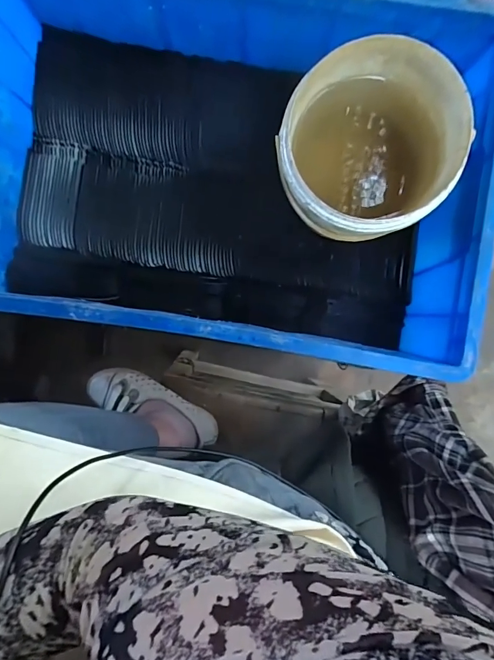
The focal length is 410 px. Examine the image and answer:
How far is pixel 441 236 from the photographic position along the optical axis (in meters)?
0.45

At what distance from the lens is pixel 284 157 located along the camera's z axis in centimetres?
36.6

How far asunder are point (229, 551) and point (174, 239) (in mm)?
395

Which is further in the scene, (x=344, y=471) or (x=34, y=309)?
(x=344, y=471)

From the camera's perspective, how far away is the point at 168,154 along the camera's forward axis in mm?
504

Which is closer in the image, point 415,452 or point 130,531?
point 130,531

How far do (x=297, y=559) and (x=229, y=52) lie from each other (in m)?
0.50

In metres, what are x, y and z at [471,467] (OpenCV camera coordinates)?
(0.219, 0.134, 0.401)

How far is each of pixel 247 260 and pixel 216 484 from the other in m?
0.27

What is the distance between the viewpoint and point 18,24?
440mm

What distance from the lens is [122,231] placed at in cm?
50.0

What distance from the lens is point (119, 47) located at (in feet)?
1.65

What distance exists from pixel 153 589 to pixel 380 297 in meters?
0.41

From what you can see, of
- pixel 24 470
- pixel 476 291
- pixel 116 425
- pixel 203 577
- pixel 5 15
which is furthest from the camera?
pixel 116 425

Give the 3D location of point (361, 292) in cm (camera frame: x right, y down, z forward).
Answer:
(13.9, -4.6, 49.9)

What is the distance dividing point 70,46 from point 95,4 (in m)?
0.08

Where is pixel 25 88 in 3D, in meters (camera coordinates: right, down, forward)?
(-0.252, -0.275, 0.467)

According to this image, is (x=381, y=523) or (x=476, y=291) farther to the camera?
(x=381, y=523)

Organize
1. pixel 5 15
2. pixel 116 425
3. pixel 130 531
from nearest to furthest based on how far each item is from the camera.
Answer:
1. pixel 130 531
2. pixel 5 15
3. pixel 116 425

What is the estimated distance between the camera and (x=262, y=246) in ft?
1.64

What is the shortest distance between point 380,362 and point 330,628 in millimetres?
273

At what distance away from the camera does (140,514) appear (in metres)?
0.21

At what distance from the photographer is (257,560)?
168 mm
